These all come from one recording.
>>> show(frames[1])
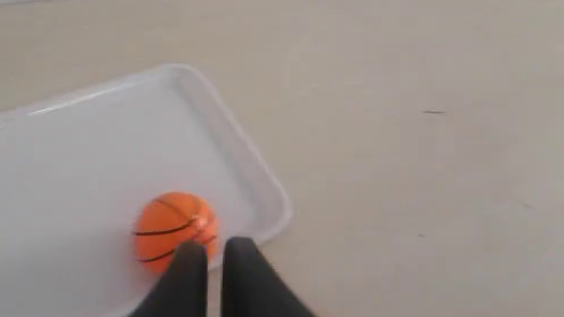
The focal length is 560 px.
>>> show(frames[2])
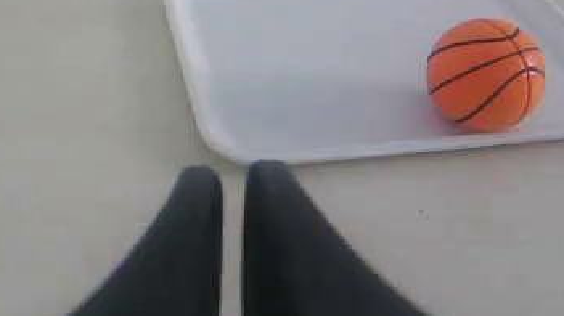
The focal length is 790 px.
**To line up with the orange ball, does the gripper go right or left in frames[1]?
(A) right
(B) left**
B

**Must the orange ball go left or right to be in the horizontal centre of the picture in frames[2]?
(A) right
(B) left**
B

